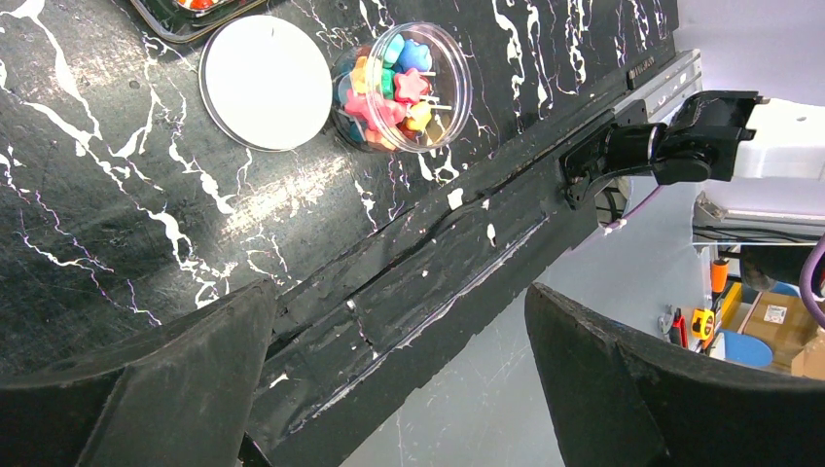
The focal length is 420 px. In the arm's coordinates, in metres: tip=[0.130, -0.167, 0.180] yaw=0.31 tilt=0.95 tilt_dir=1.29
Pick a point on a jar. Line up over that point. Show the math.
Jar: at (402, 87)
Going straight down, the gripper lands at: (247, 236)
Offset right in the image ≈ 0.091 m
Offset up in the image ≈ 0.100 m
Image right, in the arm's axes = (cos(yaw), sin(yaw)) = (cos(0.31), sin(0.31)) = (0.952, 0.305)
Image up, in the arm's axes = (-sin(yaw), cos(yaw)) = (-0.305, 0.952)
Move = offset right · image right + offset up · image up = 0.091 · (0.952, 0.305) + 0.100 · (-0.305, 0.952) = (0.056, 0.123) m
Target = tip + move = (0.130, -0.167) + (0.056, 0.123) = (0.186, -0.044) m
Length of the move = √(0.056² + 0.123²) = 0.135 m
Lined up before the move (within 0.02 m)? 0.135 ≥ 0.02, so no
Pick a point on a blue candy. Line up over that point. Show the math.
Blue candy: at (413, 58)
Going straight down, the gripper lands at: (247, 236)
Offset right in the image ≈ 0.100 m
Offset up in the image ≈ 0.120 m
Image right, in the arm's axes = (cos(yaw), sin(yaw)) = (cos(0.31), sin(0.31)) = (0.952, 0.305)
Image up, in the arm's axes = (-sin(yaw), cos(yaw)) = (-0.305, 0.952)
Move = offset right · image right + offset up · image up = 0.100 · (0.952, 0.305) + 0.120 · (-0.305, 0.952) = (0.059, 0.145) m
Target = tip + move = (0.130, -0.167) + (0.059, 0.145) = (0.189, -0.022) m
Length of the move = √(0.059² + 0.145²) = 0.157 m
Lined up before the move (within 0.02 m)? 0.157 ≥ 0.02, so no
